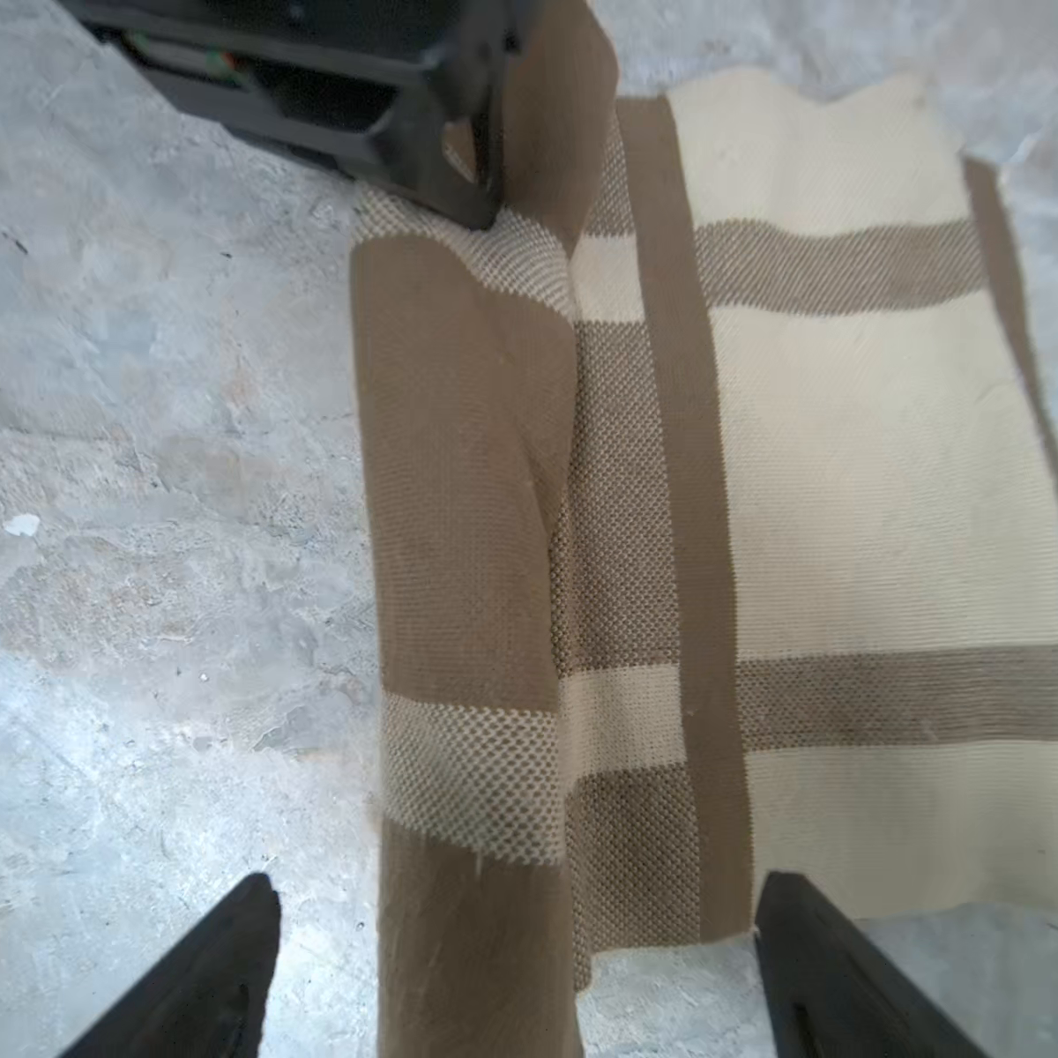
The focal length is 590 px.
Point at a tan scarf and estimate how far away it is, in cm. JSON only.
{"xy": [729, 655], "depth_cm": 22.2}
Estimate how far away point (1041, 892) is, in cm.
23.9
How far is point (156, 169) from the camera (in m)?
0.20
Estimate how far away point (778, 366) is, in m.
0.24
